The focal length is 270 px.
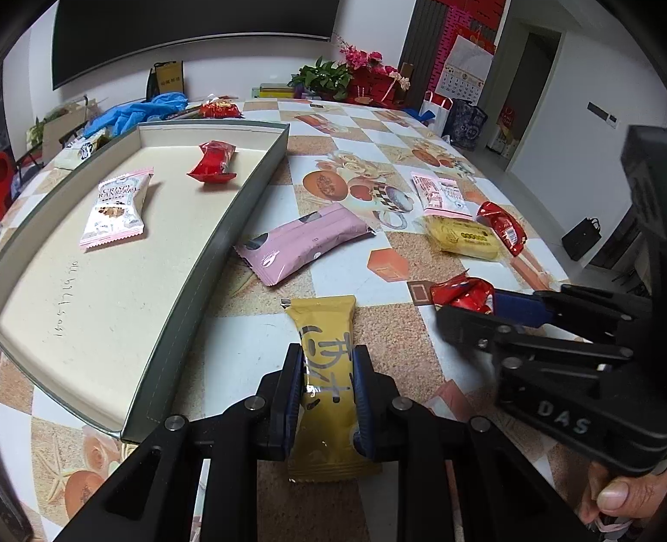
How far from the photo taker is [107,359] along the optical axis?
0.091m

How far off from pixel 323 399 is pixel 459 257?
0.533 feet

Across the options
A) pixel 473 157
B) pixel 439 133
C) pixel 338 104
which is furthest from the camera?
pixel 473 157

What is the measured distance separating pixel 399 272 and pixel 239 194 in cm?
11.2

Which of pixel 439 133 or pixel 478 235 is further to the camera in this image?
pixel 439 133

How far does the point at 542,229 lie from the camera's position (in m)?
1.616

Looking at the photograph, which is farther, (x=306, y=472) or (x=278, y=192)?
(x=278, y=192)

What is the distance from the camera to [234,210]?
14.0 cm

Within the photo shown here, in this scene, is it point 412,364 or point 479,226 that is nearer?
point 412,364

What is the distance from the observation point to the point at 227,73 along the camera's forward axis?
3.594ft

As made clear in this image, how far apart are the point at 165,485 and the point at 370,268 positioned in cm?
15.7

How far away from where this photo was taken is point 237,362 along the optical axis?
0.373 feet

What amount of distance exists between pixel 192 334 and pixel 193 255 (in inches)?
2.24

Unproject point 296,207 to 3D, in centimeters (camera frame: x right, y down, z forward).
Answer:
(-2.9, -4.9, 20.0)

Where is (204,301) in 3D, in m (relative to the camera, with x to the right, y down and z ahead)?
(-0.065, 0.015, 0.122)

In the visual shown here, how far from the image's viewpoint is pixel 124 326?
0.106 m

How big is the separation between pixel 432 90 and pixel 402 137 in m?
1.394

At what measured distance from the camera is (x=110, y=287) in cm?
11.7

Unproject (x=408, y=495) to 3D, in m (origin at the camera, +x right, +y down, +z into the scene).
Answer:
(0.017, 0.048, 0.040)

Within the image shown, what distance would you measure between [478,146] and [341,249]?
3.542 m

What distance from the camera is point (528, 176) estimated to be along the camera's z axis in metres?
2.016

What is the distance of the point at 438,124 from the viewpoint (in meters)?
1.297

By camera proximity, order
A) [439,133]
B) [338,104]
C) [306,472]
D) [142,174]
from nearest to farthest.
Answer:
[306,472] < [142,174] < [338,104] < [439,133]
